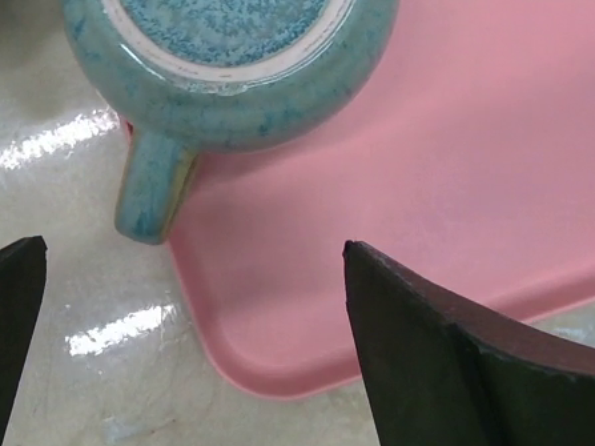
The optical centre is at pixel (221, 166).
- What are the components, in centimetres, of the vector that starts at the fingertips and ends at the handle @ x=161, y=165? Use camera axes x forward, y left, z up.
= 0.6, 1.0, 2.5
